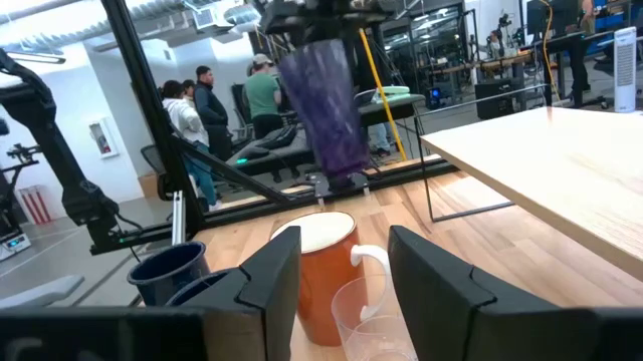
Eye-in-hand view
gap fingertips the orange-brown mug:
20 centimetres.
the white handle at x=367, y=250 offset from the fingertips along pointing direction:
17 centimetres.
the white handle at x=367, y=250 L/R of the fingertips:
Right.
